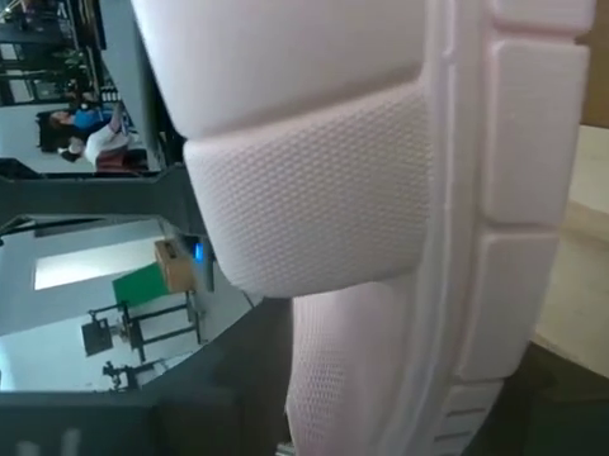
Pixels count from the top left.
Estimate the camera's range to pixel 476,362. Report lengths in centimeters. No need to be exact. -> about 7cm
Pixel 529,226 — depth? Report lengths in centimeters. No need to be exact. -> about 6cm
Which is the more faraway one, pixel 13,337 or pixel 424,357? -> pixel 13,337
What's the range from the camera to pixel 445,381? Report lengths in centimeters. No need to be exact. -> about 7cm
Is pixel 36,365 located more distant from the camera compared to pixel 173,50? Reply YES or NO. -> YES
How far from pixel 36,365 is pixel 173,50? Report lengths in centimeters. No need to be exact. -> about 630cm
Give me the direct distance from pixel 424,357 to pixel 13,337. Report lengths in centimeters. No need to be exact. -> about 646cm
